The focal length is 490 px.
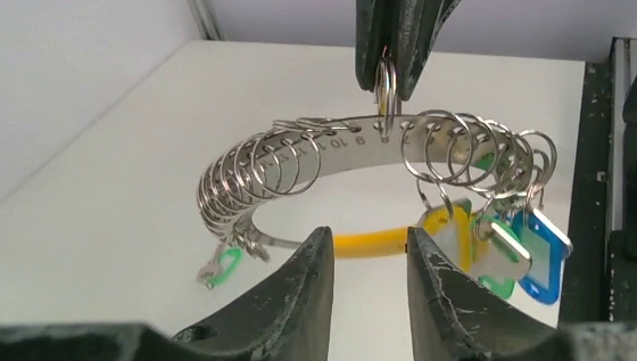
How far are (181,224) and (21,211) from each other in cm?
24.0

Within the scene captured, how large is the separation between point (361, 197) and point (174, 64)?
50.7 centimetres

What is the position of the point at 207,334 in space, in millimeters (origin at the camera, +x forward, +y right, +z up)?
(74, -16, -22)

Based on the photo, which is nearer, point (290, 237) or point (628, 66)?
point (290, 237)

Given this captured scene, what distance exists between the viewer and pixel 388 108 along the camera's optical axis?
0.145 meters

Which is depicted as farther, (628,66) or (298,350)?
(628,66)

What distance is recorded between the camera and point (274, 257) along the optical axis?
522 millimetres

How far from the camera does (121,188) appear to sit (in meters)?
0.668

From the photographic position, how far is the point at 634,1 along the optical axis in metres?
0.634

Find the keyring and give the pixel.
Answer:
(345,145)

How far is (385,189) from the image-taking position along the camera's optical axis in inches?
22.01

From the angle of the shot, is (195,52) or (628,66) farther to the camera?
(195,52)

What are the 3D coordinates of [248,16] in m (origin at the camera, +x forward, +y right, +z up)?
(0.938, -0.128, 0.306)

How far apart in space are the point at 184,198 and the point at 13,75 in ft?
0.959

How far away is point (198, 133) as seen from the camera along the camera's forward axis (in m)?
0.723

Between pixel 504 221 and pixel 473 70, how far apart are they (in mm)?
587

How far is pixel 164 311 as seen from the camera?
0.504m

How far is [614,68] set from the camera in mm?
627
